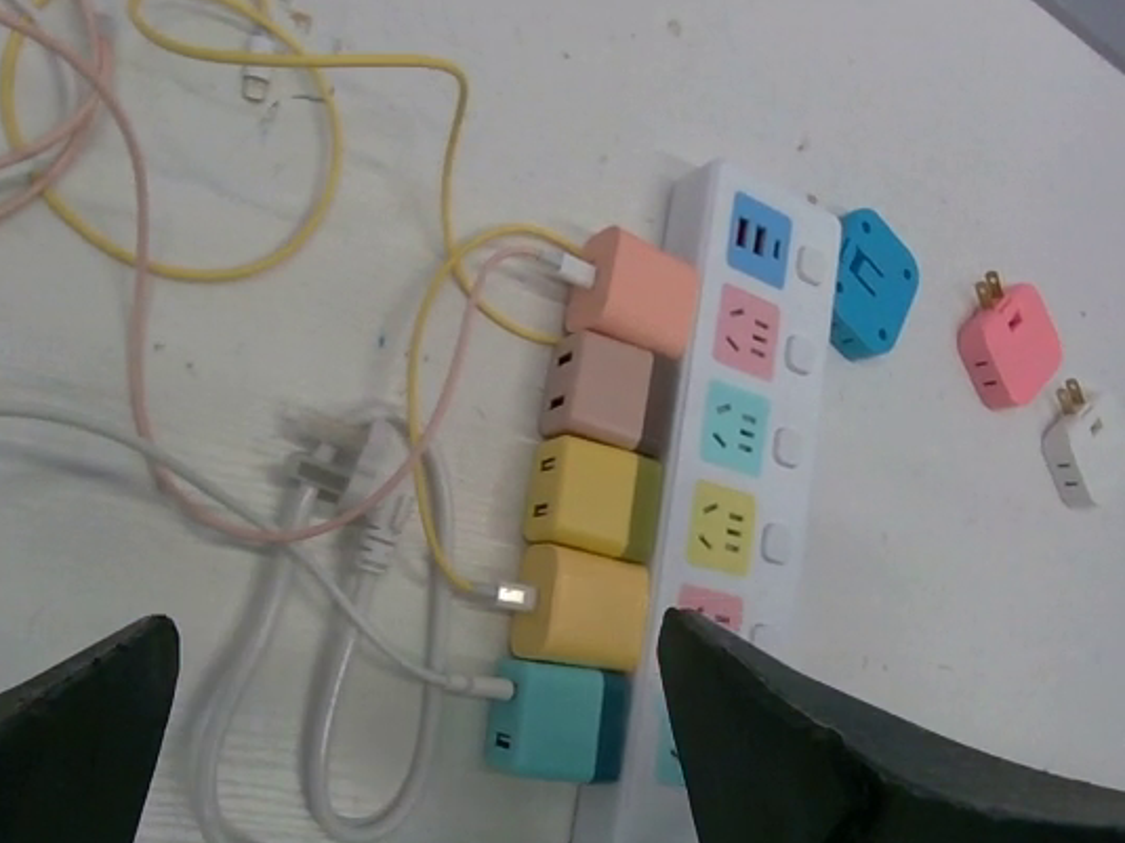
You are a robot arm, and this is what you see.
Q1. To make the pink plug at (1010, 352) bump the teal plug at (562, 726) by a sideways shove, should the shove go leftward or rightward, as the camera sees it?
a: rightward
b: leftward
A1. b

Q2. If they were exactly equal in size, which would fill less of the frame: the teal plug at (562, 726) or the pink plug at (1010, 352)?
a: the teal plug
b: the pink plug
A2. b

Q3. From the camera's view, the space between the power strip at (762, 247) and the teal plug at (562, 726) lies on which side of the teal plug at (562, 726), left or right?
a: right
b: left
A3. a

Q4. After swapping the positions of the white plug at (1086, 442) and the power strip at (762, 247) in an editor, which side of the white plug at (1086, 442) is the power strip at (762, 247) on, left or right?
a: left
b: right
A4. b

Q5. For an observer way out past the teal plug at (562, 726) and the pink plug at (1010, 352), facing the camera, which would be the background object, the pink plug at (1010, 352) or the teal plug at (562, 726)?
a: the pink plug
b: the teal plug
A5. b

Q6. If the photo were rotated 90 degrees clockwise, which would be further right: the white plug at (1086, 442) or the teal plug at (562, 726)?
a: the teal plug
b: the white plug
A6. b

